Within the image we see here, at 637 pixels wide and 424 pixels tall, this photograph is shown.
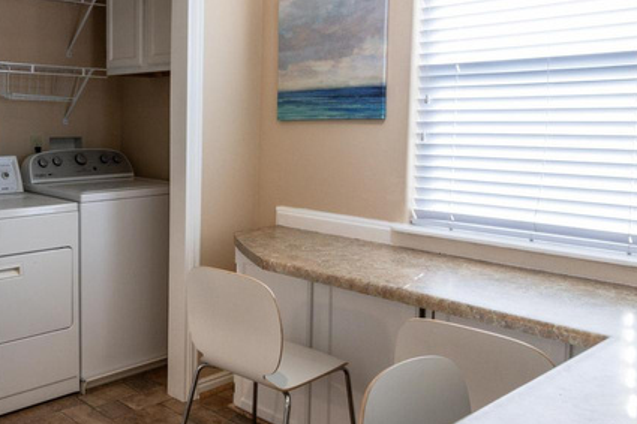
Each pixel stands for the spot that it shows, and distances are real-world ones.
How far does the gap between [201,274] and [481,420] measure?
1.20 metres

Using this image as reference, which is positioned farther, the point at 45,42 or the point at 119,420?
the point at 45,42

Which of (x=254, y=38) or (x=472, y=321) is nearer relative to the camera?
(x=472, y=321)

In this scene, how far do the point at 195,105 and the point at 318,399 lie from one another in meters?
1.32

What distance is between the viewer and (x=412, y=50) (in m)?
2.67

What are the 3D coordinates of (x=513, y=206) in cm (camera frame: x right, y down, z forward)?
(65, -3, 252)

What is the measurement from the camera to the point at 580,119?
237 centimetres

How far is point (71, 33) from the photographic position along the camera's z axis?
3.50 m

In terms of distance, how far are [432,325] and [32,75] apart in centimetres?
267

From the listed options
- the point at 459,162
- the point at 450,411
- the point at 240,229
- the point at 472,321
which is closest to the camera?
the point at 450,411

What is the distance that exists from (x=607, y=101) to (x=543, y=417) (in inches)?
54.3

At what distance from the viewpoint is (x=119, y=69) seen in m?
3.43

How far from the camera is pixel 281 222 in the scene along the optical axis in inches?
124

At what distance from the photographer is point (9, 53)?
10.5ft

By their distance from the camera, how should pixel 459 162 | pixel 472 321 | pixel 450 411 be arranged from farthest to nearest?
pixel 459 162, pixel 472 321, pixel 450 411

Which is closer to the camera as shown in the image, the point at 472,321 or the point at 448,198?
the point at 472,321

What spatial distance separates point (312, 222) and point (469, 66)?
940 mm

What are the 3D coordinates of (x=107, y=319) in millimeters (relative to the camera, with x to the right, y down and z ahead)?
(-1034, 527, 3010)

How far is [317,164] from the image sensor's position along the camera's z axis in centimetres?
298

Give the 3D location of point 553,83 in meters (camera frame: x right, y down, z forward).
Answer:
(0.75, -0.44, 2.41)

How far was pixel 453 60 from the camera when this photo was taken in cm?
259

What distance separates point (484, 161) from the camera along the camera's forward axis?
258 centimetres

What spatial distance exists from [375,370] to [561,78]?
1.17m
